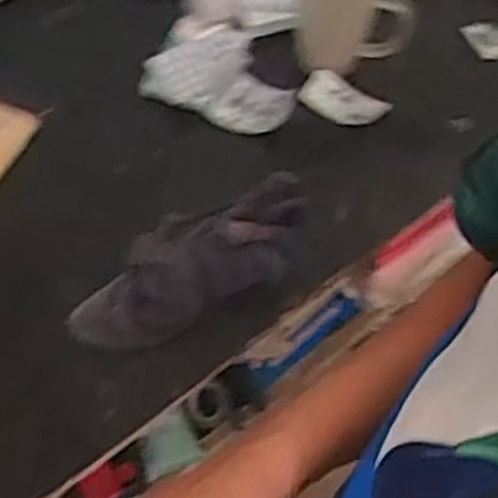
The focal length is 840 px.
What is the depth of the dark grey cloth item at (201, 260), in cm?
73.7
